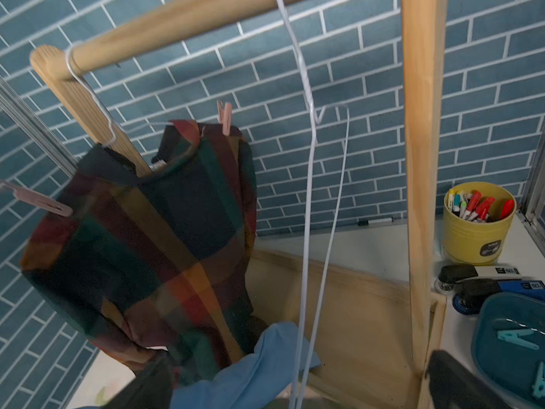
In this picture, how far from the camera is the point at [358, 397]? 452mm
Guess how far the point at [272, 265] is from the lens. 752mm
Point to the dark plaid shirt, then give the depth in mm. [144, 255], 450mm
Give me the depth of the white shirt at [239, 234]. I can't answer that: there isn't a white shirt in the photo.
